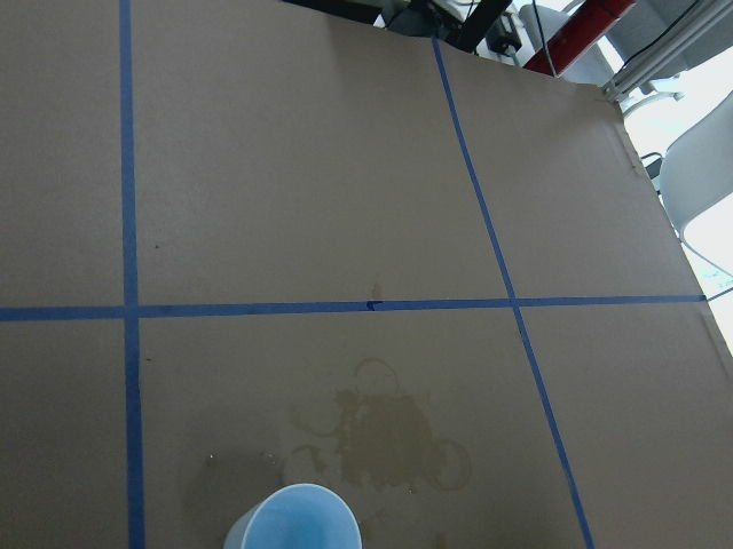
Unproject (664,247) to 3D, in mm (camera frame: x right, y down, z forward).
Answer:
(456, -38, 808)

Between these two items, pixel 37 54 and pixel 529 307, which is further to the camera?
pixel 529 307

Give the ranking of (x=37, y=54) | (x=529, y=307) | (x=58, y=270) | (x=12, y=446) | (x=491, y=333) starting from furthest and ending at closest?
(x=529, y=307) > (x=491, y=333) > (x=37, y=54) > (x=58, y=270) > (x=12, y=446)

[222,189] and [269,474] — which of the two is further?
[222,189]

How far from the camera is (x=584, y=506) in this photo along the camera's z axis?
0.529 m

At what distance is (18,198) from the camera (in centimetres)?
39.9

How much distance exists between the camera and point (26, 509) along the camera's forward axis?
0.325m

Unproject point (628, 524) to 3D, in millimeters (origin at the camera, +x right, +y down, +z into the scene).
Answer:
(271, 261, 545)

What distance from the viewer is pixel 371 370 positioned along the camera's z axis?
0.480 meters

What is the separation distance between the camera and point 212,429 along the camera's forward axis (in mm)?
396

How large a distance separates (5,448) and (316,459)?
8.37 inches

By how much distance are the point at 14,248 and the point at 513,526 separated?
0.473 metres

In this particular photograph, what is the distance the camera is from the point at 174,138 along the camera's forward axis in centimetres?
48.5

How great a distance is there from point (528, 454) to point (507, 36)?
31.26 inches

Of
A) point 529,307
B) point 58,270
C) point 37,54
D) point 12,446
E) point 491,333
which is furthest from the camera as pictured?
point 529,307

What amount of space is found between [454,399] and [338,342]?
5.08 inches

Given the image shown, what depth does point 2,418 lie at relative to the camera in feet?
1.111

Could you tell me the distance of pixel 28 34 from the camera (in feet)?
1.512

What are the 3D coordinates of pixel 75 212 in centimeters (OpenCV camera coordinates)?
(-23.0, -4.8, 41.5)

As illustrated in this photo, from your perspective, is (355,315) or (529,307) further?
(529,307)

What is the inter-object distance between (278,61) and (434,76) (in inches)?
9.07

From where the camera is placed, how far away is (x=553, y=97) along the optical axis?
33.15 inches

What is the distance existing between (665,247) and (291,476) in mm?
684
